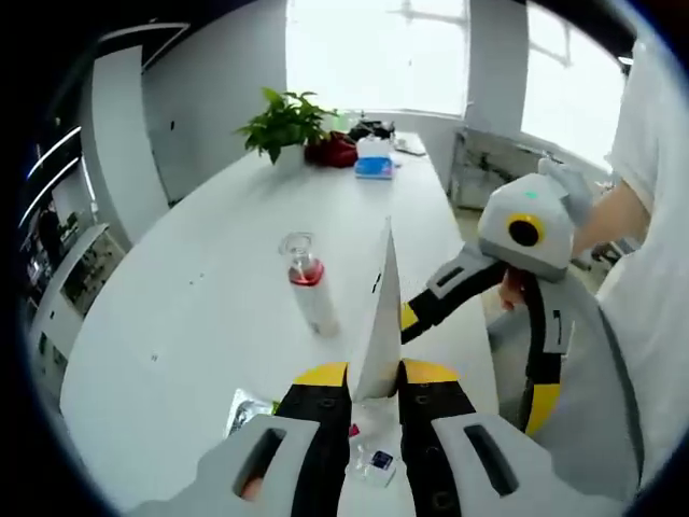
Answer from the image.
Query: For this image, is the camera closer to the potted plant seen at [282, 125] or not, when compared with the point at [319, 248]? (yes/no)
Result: No.
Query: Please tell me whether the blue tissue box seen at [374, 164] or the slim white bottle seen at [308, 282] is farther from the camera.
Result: From the camera's viewpoint, the farther of the blue tissue box seen at [374, 164] and the slim white bottle seen at [308, 282] is the blue tissue box.
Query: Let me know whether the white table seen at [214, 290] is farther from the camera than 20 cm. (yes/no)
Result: Yes.
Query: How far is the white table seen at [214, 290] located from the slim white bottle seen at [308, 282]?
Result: The 3D distance between the white table seen at [214, 290] and the slim white bottle seen at [308, 282] comes to 29.1 cm.
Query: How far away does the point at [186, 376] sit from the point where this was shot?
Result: The point at [186, 376] is at a depth of 25.2 cm.
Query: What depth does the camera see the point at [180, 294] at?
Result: Measured from the camera, the point at [180, 294] is 37.9 cm away.
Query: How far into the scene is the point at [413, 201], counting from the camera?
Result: In camera coordinates, the point at [413, 201] has a depth of 63.3 cm.
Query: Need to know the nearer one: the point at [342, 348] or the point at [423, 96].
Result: Checking the point at [342, 348] against the point at [423, 96], the one with less depth is the point at [342, 348].
